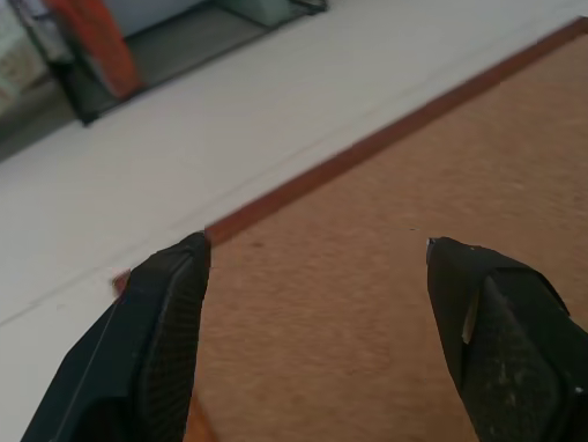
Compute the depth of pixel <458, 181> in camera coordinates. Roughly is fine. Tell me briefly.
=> Maybe 0.27 meters.
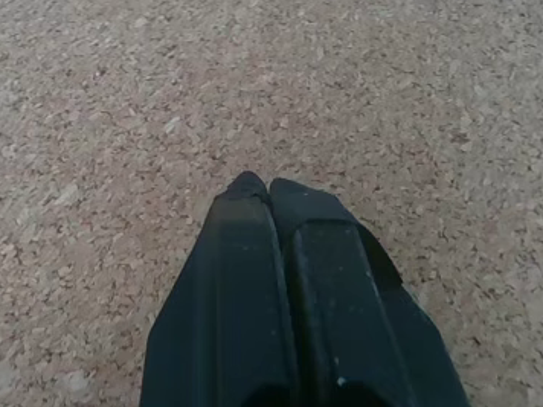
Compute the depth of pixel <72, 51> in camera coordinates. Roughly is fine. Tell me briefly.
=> Maybe 0.13 meters.
